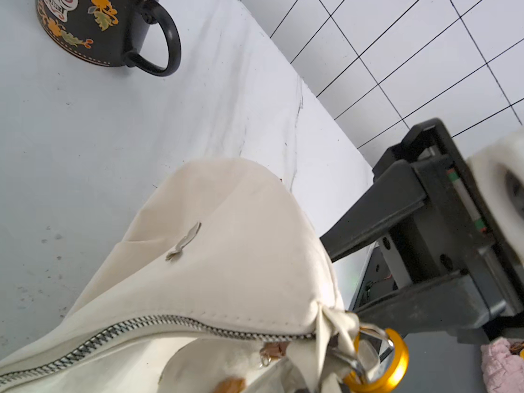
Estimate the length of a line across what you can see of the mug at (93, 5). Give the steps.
Actual span ≈ 12.4 cm
Edges: (36, 5), (161, 5)
Span in pixels = 161 − 36 = 125 px
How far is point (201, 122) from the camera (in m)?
0.422
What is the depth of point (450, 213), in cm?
13.9
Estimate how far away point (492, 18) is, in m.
0.479
